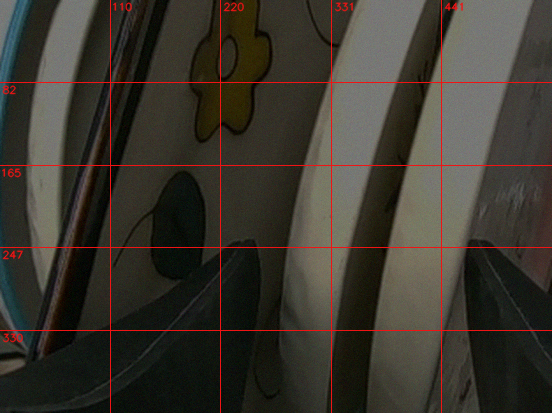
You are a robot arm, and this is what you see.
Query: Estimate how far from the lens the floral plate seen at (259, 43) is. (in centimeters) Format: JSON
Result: {"result_cm": 15.5}
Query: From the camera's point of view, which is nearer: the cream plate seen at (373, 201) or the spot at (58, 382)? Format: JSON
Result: {"result": "spot at (58, 382)"}
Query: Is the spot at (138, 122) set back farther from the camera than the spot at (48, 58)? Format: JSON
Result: {"result": false}
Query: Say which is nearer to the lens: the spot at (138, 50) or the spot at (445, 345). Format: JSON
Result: {"result": "spot at (138, 50)"}
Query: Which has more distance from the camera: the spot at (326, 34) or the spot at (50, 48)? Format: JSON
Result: {"result": "spot at (326, 34)"}
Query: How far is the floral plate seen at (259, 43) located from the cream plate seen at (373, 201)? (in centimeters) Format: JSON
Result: {"result_cm": 5.2}
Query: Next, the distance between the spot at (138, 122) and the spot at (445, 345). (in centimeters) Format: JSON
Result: {"result_cm": 7.0}
